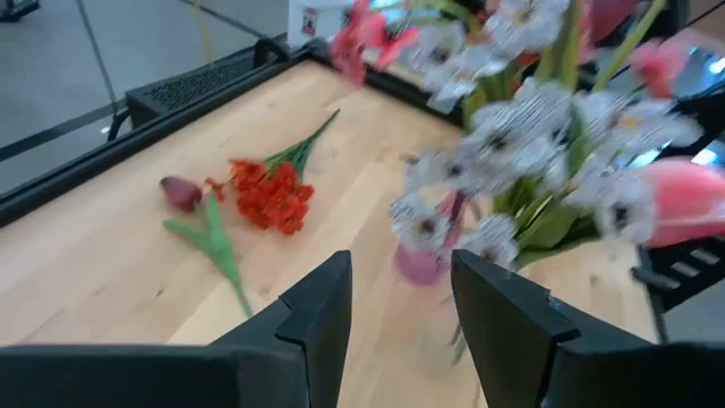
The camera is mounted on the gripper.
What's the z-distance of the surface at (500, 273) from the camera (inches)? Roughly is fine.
3 inches.

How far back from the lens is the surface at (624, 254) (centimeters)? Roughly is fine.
62 centimeters.

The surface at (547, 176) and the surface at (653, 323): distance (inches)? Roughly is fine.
21 inches.

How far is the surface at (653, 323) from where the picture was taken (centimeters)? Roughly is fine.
52 centimeters.

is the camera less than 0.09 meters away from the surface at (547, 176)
Nope.

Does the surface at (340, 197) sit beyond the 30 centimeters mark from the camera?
Yep.

